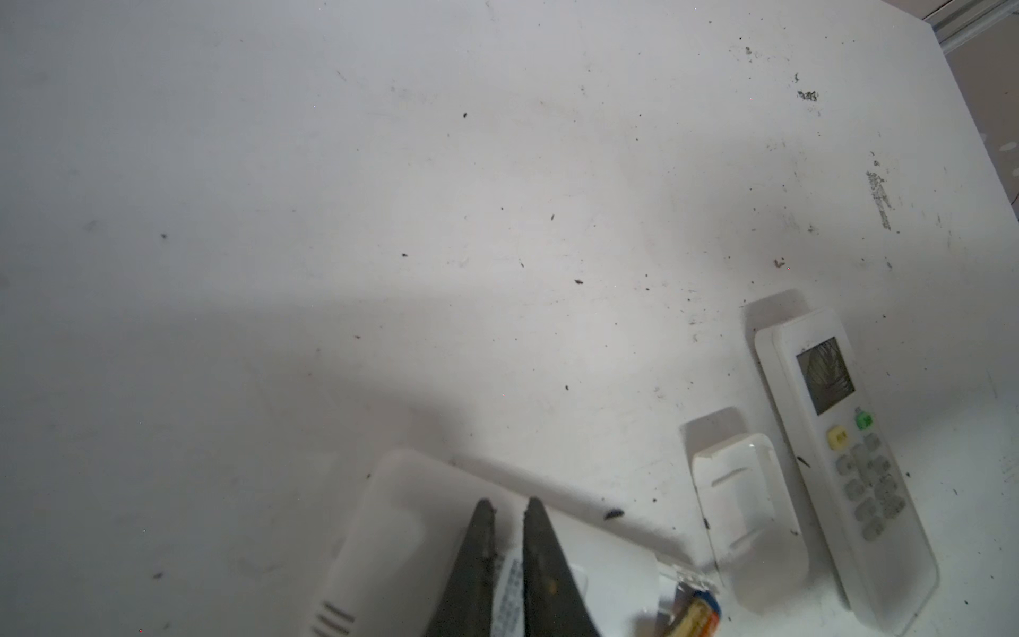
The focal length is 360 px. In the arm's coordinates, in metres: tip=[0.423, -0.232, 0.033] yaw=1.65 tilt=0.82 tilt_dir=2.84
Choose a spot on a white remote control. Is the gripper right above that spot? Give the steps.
White remote control: pixel (886, 565)
Going straight down, the gripper lands at: (495, 512)
Gap right in the image: about 0.182 m
Gap up in the image: about -0.034 m
Image right, in the arm's axes = (cos(yaw), sin(yaw)) = (cos(1.65), sin(1.65)) = (-0.079, 0.997)
Image up, in the arm's axes = (-sin(yaw), cos(yaw)) = (-0.997, -0.079)
Move = gap right * image right + gap up * image up = 0.182 * (-0.079, 0.997) + (-0.034) * (-0.997, -0.079) = (0.020, 0.184) m
New position = tip + move = (0.423, -0.232) + (0.020, 0.184) = (0.443, -0.048) m
Length of the move = sqrt(0.020^2 + 0.184^2) = 0.185 m
Lined up (within 0.02 m)? 0.185 >= 0.02, so no
